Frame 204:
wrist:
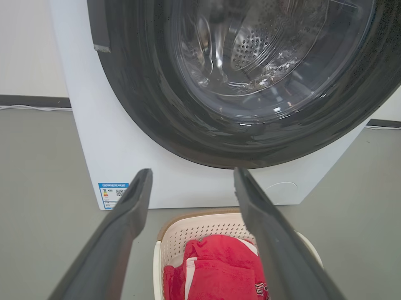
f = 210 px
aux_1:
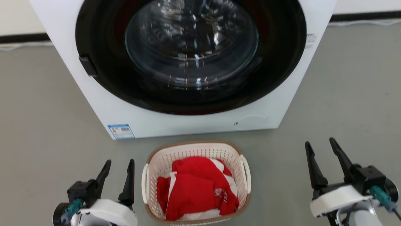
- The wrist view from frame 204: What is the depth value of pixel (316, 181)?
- Estimated at 56.5 centimetres.
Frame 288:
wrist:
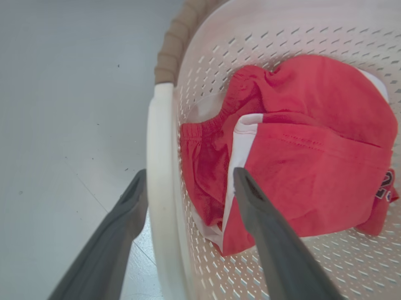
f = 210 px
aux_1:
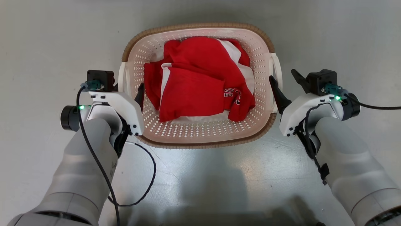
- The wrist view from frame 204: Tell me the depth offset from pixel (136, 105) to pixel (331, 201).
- Around 35.8 centimetres, I think.
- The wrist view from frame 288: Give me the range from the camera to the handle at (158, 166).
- Close to 7.2 centimetres.
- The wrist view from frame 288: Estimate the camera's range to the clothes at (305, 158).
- It's 16.1 centimetres away.
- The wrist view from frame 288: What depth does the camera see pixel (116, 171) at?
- Maybe 23.1 centimetres.
